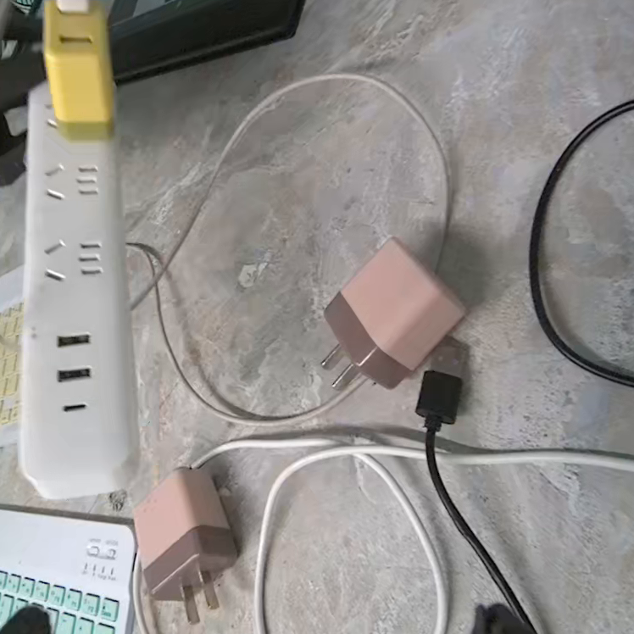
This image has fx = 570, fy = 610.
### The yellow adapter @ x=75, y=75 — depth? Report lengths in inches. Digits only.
9.4

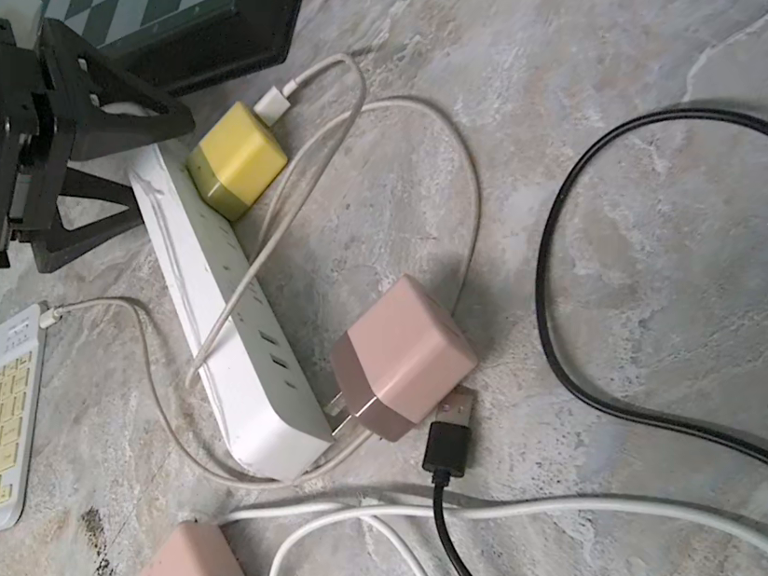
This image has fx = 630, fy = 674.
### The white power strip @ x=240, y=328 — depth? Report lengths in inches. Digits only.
10.3

